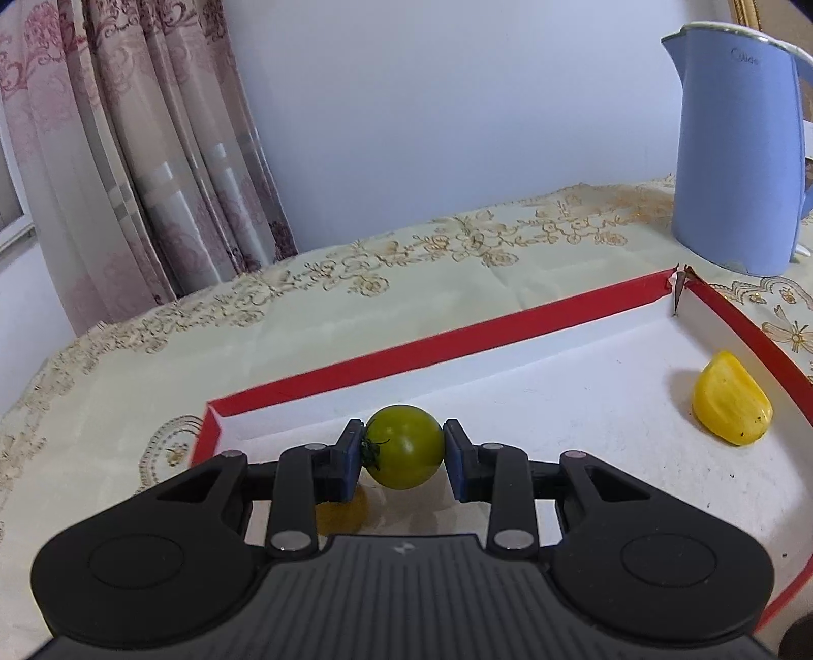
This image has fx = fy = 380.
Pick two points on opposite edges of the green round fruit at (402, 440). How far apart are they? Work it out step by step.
Actual span ≈ 3.2 cm
Opposite edges: (402, 404), (402, 489)
Span in the image = 489 - 404 = 85 px
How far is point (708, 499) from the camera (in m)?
0.12
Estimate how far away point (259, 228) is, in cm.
89.5
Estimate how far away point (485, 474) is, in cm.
9.6
